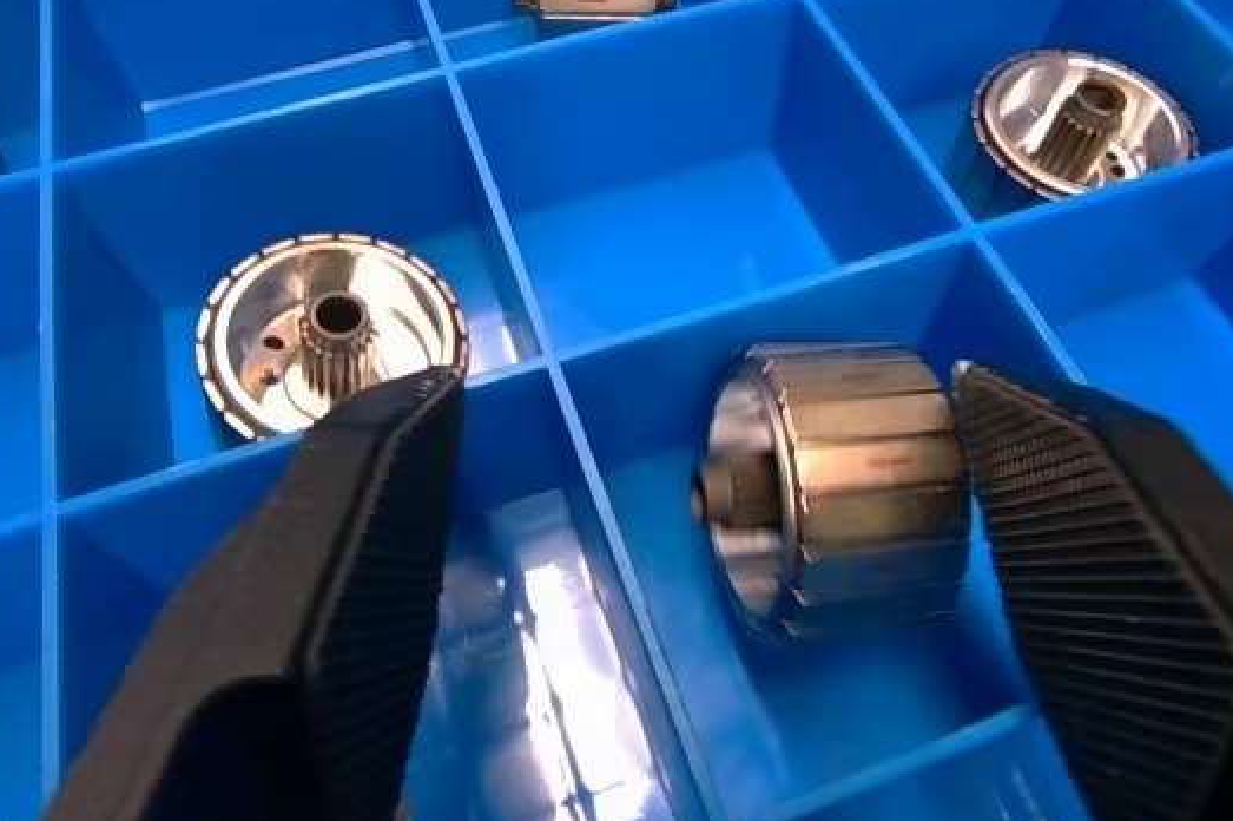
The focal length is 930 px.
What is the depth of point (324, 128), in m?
0.134
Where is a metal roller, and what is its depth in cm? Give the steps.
Pixel: (833, 501)
Edge pixels: (832, 345), (832, 633)
Size in pixels = 633 - 345 = 288 px
True size ≈ 3.3 cm
Depth = focal length × true size / size in pixels = 930 × 3.3 / 288 = 10.7 cm
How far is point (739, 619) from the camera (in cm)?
12.2
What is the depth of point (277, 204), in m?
0.141
